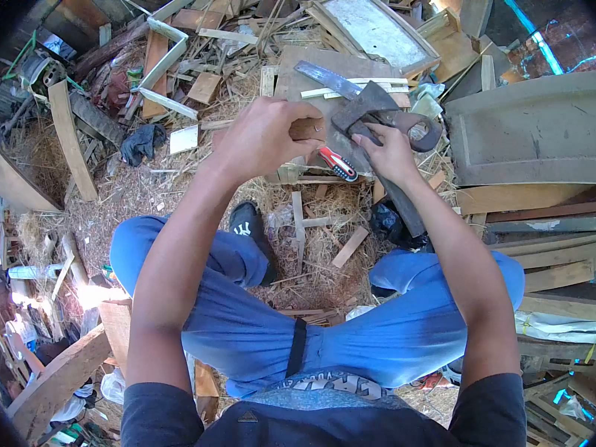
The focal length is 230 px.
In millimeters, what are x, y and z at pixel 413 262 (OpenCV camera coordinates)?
(284, 94, 513)

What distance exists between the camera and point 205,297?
0.343m

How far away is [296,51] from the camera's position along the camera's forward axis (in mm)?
414

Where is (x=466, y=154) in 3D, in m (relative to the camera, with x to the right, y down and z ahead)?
(0.618, -0.262, 0.651)

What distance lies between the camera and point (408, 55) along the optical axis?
0.455 metres

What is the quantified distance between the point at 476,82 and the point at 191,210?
986 millimetres

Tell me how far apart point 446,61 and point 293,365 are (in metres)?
1.099

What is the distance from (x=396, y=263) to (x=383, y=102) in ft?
1.336

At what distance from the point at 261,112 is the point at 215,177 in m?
0.085

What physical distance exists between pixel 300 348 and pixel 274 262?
37.0 centimetres

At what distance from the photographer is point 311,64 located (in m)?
0.412

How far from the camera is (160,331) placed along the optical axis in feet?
0.746

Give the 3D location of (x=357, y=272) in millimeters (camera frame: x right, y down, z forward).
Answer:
(198, 162, 739)

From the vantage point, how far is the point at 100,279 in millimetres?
734

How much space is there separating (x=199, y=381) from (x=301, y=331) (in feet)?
2.228

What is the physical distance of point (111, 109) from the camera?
0.717m

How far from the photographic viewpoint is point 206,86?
0.680 meters

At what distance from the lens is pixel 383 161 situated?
35.1cm
